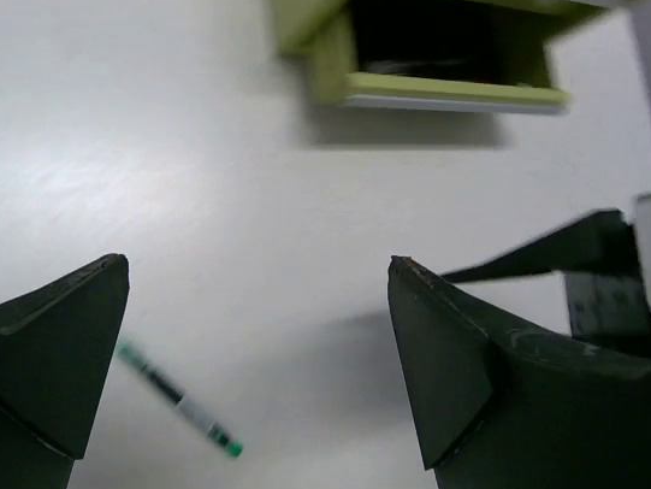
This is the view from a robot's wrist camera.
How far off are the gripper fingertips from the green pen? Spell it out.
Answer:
twenty centimetres
